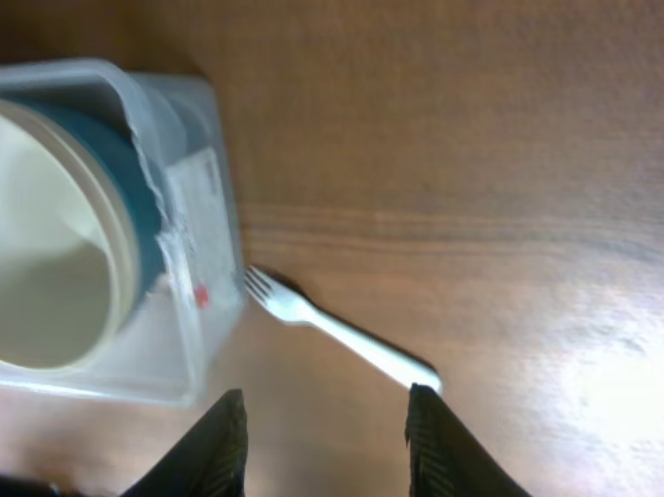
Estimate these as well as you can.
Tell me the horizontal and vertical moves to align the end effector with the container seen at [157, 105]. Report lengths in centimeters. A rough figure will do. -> 7 to the left and 5 up
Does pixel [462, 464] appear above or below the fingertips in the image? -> below
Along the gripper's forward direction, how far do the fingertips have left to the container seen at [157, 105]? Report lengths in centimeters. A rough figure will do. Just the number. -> 14
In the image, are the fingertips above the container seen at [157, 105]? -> no
